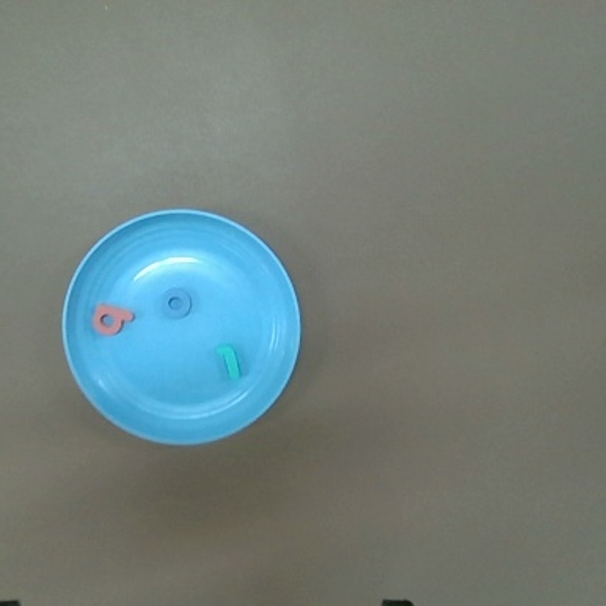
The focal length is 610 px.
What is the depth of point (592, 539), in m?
0.61
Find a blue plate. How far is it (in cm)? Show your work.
Position in the image: (179, 313)
Edges: (63, 326), (299, 326)
Apparent size = 299 − 63 = 236 px
True size ≈ 19.6 cm
Depth = focal length × true size / apparent size = 610 × 19.6 / 236 = 50.7 cm
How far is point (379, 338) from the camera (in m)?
0.55
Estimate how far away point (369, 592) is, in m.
0.60
